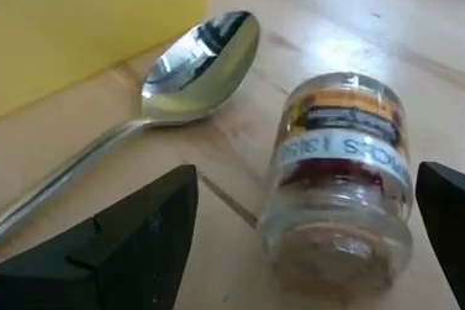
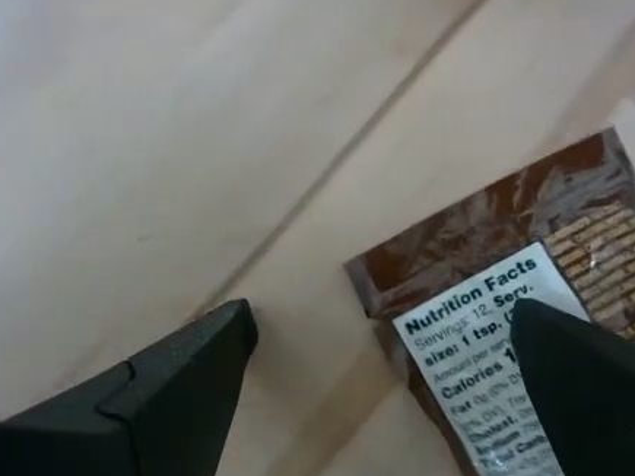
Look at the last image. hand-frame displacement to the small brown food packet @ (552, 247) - right: 0.035 metres, up: 0.019 metres and back: 0.003 metres
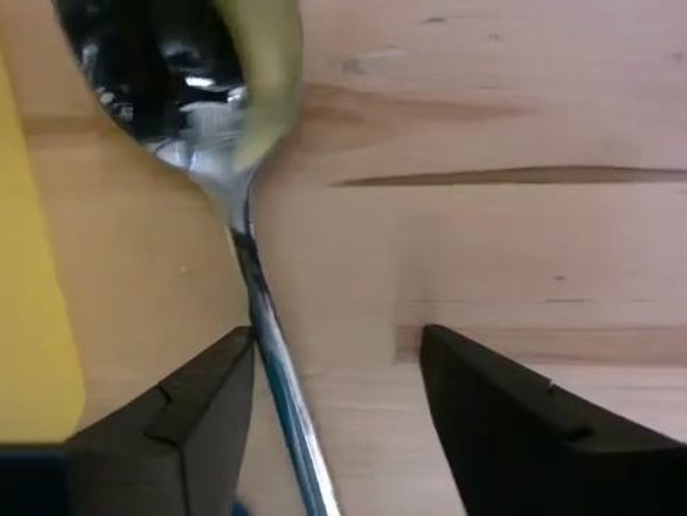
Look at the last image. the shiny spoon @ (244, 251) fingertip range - 0.033 metres
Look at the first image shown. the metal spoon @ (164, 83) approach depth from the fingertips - 0.057 metres
